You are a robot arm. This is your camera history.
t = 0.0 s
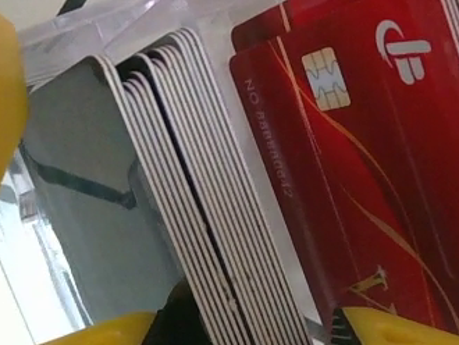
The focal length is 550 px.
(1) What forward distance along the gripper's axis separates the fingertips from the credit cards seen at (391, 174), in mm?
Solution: 10
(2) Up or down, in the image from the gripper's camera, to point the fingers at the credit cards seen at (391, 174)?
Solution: up
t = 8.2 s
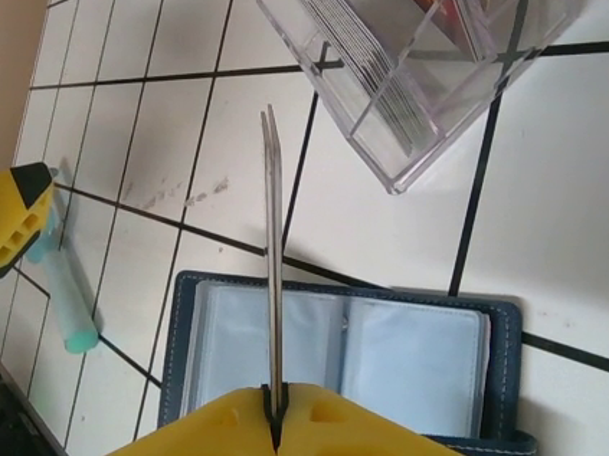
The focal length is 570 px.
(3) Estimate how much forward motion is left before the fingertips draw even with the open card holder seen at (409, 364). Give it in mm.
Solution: 100
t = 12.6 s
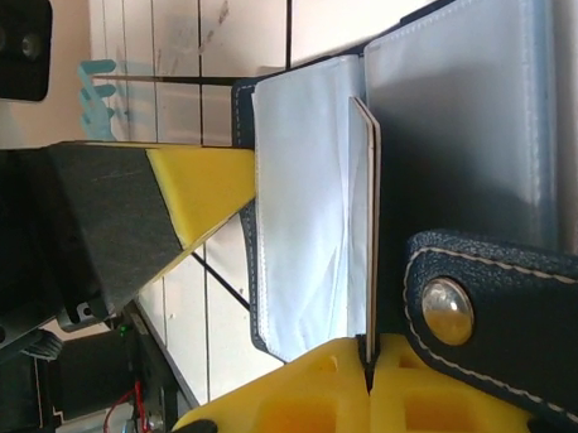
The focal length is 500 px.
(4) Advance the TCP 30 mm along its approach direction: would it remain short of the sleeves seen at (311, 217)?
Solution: Yes
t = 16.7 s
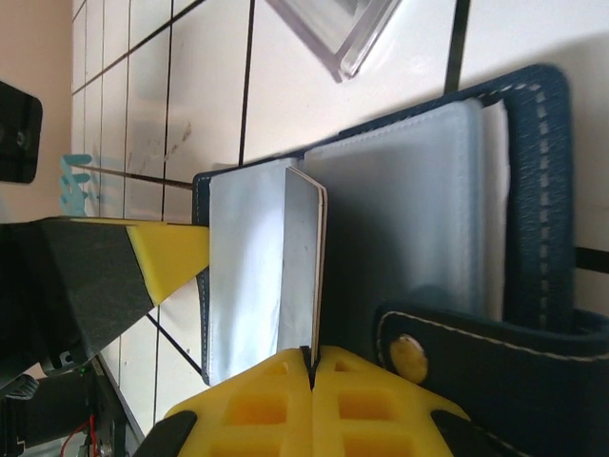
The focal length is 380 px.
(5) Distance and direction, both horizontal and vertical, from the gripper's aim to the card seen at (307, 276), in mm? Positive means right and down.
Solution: -1, -25
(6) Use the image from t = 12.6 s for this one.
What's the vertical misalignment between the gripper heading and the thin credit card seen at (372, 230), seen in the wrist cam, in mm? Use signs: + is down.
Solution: -30
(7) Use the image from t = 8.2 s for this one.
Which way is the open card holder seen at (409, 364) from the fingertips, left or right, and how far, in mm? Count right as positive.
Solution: 53
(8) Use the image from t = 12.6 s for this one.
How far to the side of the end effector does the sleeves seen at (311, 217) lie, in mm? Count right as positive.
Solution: -16
